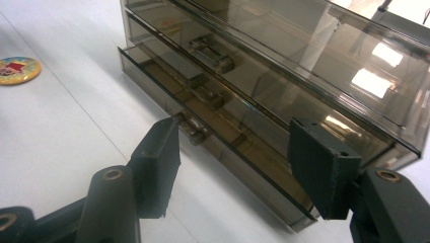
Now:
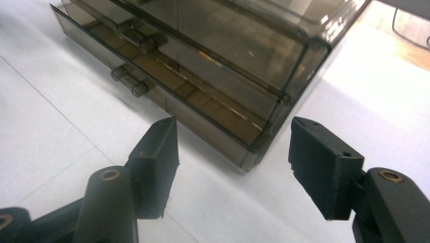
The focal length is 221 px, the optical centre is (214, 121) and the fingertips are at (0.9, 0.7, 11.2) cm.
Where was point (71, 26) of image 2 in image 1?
[129, 65]
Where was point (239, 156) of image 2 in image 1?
[289, 214]
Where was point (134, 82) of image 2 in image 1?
[192, 130]
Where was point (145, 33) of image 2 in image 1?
[213, 91]
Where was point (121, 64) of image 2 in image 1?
[179, 110]
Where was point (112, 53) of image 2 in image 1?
[171, 98]
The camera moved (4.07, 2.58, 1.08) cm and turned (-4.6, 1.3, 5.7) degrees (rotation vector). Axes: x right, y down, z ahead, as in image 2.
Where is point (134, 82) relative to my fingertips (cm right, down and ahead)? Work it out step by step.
Match in image 1: (192, 130)
Lens distortion: small
With the camera's turn undone = (192, 130) rotated by (4.6, -1.3, -5.7) degrees = (187, 115)
Disparity in x = 187 - 134 = 53 px
Pixels from centre = 187 - 214 = -27 px
Depth = (focal length · move right - pixels from centre · move ahead) / disparity = (221 · 4.07 - (-27) · 1.08) / 53 = (899.47 - (-29.16)) / 53 = 928.63 / 53 = 17.5 cm
Right of the camera = (x - centre x) · depth / focal length = (134 - 214) · 17.5 / 221 = -6.3 cm
Down from the camera = (y - centre y) · depth / focal length = (82 - 121) · 17.5 / 221 = -3.1 cm
Offset = (right, down, depth) - fingertips = (-6.3, -3.1, 17.5) - (0.9, 0.7, 11.2) = (-7.2, -3.8, 6.3) cm
Between the fingers? no
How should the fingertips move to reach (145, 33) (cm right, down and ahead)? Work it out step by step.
Match in image 1: (213, 91)
Lens distortion: small
With the camera's turn undone = (213, 91) rotated by (4.6, -1.3, -5.7) degrees = (204, 73)
Disparity in x = 204 - 145 = 59 px
Pixels from centre = 204 - 214 = -10 px
Depth = (focal length · move right - pixels from centre · move ahead) / disparity = (221 · 4.07 - (-10) · 1.08) / 59 = (899.47 - (-10.8)) / 59 = 910.27 / 59 = 15.4 cm
Right of the camera = (x - centre x) · depth / focal length = (145 - 214) · 15.4 / 221 = -4.8 cm
Down from the camera = (y - centre y) · depth / focal length = (33 - 121) · 15.4 / 221 = -6.1 cm
Offset = (right, down, depth) - fingertips = (-4.8, -6.1, 15.4) - (0.9, 0.7, 11.2) = (-5.7, -6.8, 4.2) cm
Between the fingers? no
